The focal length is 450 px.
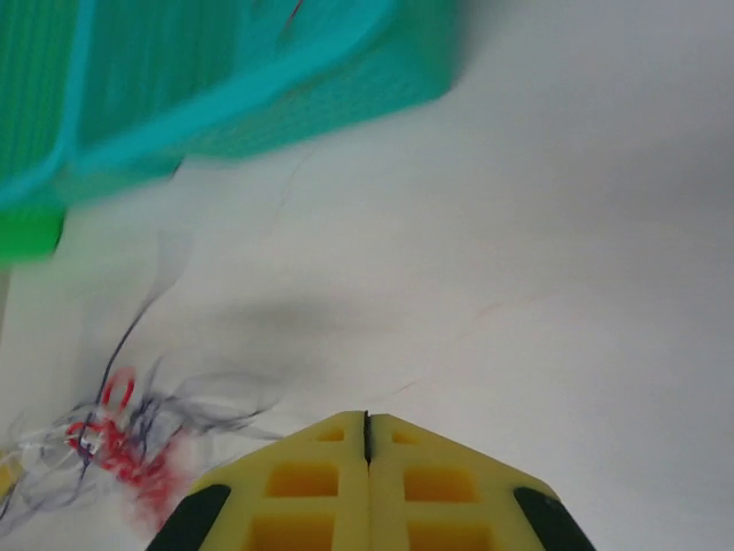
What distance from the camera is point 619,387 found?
0.589 feet

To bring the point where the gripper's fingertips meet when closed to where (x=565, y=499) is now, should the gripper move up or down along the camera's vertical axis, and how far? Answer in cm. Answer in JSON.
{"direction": "down", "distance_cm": 5.9}

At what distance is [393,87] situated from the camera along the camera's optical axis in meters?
0.22

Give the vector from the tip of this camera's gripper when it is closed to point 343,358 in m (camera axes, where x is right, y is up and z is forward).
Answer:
(-0.014, -0.015, 0.169)

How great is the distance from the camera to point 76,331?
47.7 cm

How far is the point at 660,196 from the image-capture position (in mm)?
181

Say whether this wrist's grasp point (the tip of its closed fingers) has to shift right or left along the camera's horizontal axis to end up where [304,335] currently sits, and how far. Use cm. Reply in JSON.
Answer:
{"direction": "left", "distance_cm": 3.9}

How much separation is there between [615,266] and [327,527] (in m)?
0.17

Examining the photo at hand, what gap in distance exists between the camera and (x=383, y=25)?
14.9cm

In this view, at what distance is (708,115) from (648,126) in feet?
0.07

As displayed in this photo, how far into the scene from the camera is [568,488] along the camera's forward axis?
185mm

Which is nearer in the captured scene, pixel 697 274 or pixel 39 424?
pixel 697 274

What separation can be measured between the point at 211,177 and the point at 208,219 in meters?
0.04

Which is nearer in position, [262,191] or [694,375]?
[694,375]

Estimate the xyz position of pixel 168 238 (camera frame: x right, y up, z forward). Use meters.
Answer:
(-0.174, 0.033, 0.396)

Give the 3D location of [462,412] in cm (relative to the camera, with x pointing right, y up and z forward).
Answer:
(4.7, -6.6, 21.6)

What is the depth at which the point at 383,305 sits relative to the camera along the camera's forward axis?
9.92 inches

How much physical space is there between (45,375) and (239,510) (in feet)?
1.89

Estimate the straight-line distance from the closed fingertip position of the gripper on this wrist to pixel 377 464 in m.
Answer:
0.03

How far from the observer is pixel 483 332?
21.6cm

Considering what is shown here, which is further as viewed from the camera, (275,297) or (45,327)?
(45,327)

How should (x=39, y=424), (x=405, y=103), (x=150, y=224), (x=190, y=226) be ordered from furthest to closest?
(x=39, y=424) → (x=150, y=224) → (x=190, y=226) → (x=405, y=103)

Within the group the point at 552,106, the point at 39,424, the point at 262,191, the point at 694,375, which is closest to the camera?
the point at 694,375

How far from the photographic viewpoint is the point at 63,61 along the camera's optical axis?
1.673 ft

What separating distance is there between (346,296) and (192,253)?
0.557 feet

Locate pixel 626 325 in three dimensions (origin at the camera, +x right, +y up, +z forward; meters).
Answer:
(0.106, -0.020, 0.181)

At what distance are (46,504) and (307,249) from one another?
419mm
